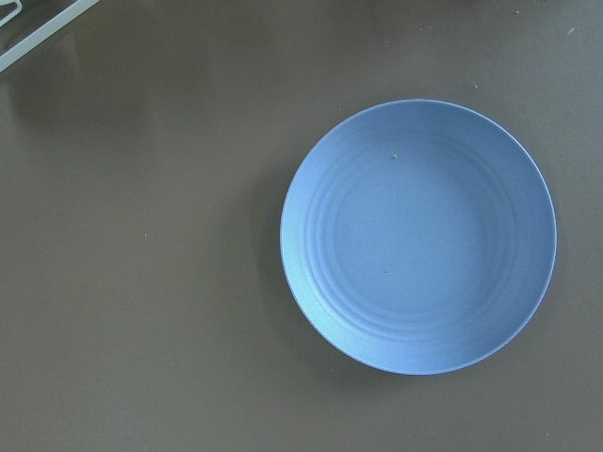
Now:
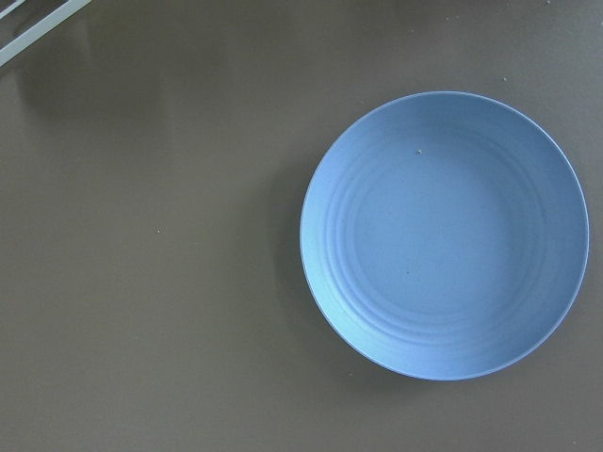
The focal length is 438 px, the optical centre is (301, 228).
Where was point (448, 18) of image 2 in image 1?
[421, 28]
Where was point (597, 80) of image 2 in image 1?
[565, 86]
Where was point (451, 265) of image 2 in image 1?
[427, 264]
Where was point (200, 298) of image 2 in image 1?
[186, 300]
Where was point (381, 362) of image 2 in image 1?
[360, 358]
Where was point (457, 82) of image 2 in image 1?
[430, 89]
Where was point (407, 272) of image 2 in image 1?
[385, 272]
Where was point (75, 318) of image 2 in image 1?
[67, 320]
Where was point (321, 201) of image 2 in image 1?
[301, 204]
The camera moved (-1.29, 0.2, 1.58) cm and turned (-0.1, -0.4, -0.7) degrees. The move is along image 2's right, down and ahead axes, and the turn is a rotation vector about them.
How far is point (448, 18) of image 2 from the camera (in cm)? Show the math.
Same point in image 1: (421, 28)
Lens distortion: small
Corrected for the turn = (421, 28) rotated by (0.1, 0.4, 0.7) degrees = (427, 28)
Disparity in x = 427 - 448 = -21 px
Pixels from centre = 427 - 301 = 126 px
Depth = (focal length * move right - pixels from centre * move ahead) / disparity = (438 * (-1.29) - 126 * 1.58) / (-21) = (-565.02 - 199.08) / (-21) = -764.1 / (-21) = 36.4 cm
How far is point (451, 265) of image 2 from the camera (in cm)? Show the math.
Same point in image 1: (427, 264)
Lens distortion: small
Corrected for the turn = (427, 264) rotated by (0.1, 0.4, 0.7) degrees = (430, 265)
Disparity in x = 430 - 451 = -21 px
Pixels from centre = 430 - 301 = 129 px
Depth = (focal length * move right - pixels from centre * move ahead) / disparity = (438 * (-1.29) - 129 * 1.58) / (-21) = (-565.02 - 203.82) / (-21) = -768.84 / (-21) = 36.6 cm
